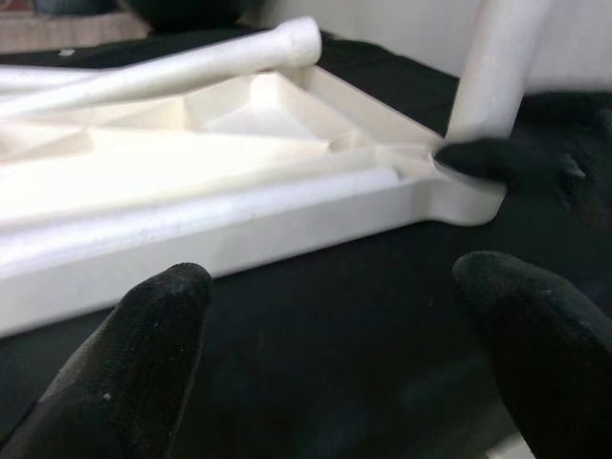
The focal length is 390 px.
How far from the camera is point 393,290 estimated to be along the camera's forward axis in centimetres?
21.8

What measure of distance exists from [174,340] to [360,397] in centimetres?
12.1

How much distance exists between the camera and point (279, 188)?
0.703ft

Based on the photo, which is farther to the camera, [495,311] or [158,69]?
[158,69]

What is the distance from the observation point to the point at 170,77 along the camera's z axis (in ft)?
1.139

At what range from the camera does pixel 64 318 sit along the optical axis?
0.183 meters

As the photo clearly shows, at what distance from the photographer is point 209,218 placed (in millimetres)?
191

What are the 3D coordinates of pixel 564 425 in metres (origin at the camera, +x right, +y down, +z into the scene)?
(0.042, 0.033, 0.065)

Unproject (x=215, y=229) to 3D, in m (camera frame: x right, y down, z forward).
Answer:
(-0.047, 0.000, 0.193)

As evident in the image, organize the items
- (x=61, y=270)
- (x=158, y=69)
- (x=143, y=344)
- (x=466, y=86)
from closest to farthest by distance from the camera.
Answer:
(x=143, y=344)
(x=61, y=270)
(x=466, y=86)
(x=158, y=69)

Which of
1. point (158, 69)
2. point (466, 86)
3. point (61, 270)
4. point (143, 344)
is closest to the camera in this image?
point (143, 344)

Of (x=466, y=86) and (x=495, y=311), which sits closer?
(x=495, y=311)

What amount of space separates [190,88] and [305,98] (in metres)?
0.110

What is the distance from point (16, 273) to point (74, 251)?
0.023 m

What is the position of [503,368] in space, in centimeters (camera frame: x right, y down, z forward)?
(3.9, 2.8, 7.9)

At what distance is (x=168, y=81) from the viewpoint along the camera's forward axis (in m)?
0.348

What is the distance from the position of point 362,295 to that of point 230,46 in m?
0.277

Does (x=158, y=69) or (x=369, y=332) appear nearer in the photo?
(x=369, y=332)

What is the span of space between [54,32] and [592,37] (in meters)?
1.100

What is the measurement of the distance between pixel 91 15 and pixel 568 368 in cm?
120.2

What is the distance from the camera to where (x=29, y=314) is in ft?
0.570

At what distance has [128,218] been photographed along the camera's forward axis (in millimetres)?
181

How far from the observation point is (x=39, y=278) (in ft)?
0.548
